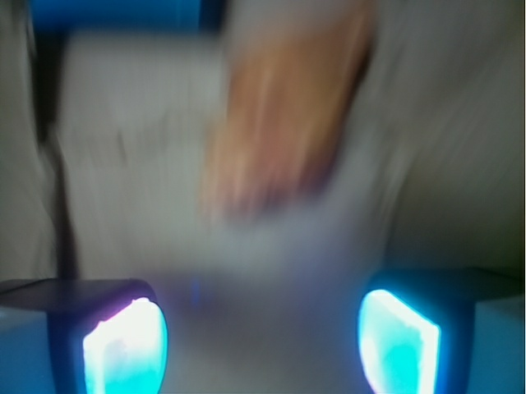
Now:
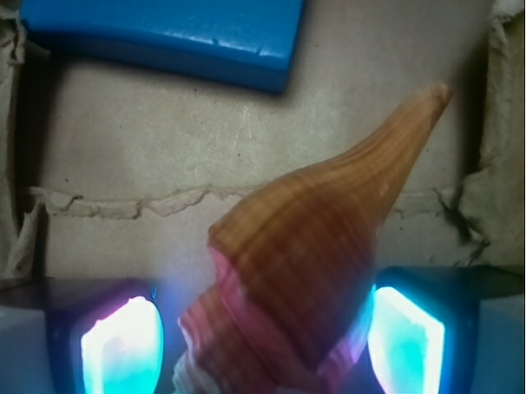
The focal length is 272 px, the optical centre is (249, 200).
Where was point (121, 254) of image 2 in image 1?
[116, 208]
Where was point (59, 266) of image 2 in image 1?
[78, 218]
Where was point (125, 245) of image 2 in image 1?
[118, 202]
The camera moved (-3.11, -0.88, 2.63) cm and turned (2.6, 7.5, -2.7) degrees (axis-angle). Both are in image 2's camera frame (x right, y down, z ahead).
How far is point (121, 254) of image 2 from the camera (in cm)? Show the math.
Same point in image 1: (116, 208)
Lens distortion: small
Corrected for the turn = (116, 208) rotated by (-2.6, -7.5, 2.7) degrees = (68, 214)
Parallax in x = 68 − 121 = -53 px
Pixels from centre = 68 − 249 = -181 px
Depth = (focal length × move right − pixels from centre × move ahead) / parallax = (272 × (-3.11) − (-181) × 2.63) / (-53) = (-845.92 − (-476.03)) / (-53) = -369.89 / (-53) = 7.0 cm
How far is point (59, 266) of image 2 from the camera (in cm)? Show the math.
Same point in image 1: (78, 218)
Lens distortion: too large to triangulate
Depth ≈ 6.6 cm
